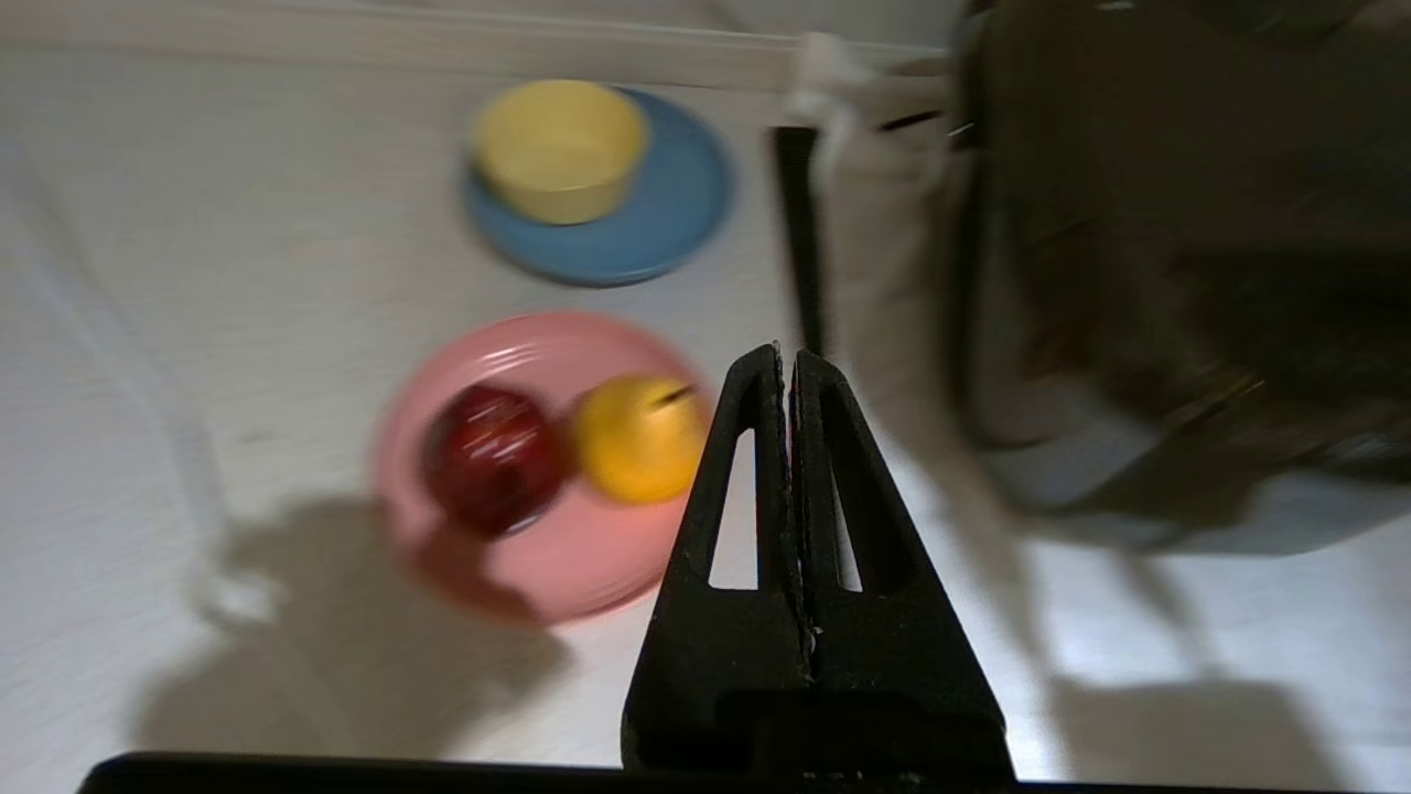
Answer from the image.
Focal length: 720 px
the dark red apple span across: 2.6 in
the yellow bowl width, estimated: 4.4 in
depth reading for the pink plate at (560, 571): 14.8 in
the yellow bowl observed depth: 20.4 in
